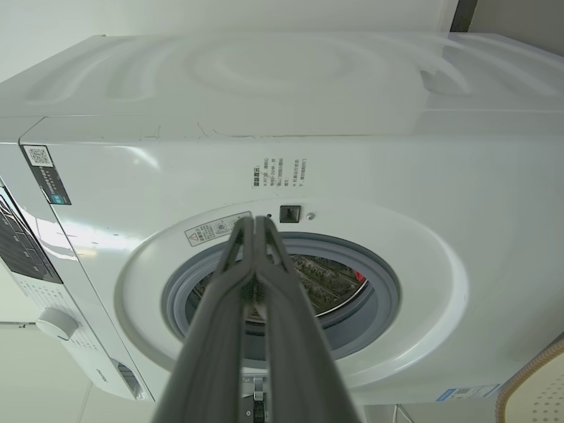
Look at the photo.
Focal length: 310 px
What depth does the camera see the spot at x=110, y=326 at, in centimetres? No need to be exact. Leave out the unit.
43

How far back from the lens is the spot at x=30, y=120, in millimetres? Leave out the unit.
272

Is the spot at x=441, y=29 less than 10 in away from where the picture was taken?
No

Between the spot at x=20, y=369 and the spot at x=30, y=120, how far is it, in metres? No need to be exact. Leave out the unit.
1.34

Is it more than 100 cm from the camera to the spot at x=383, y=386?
No

